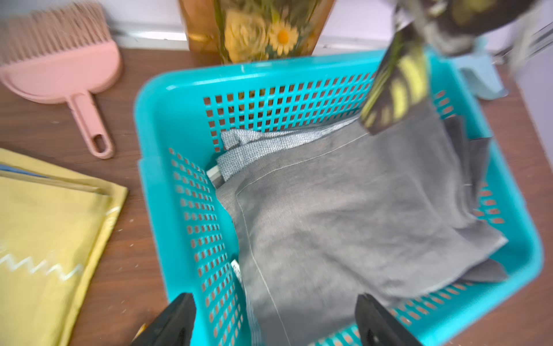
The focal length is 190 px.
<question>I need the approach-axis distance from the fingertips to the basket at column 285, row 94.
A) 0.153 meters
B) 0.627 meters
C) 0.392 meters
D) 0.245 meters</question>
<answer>A</answer>
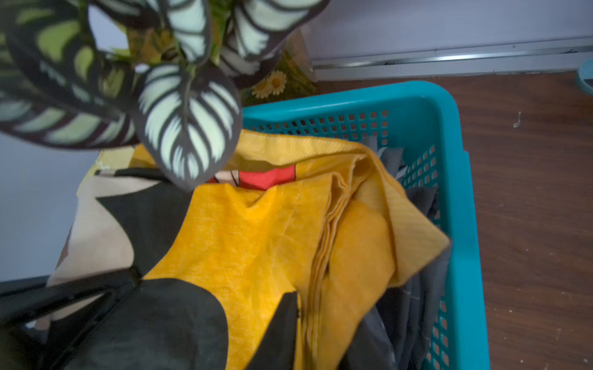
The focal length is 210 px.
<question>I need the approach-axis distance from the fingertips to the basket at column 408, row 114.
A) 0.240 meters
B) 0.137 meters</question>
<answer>B</answer>
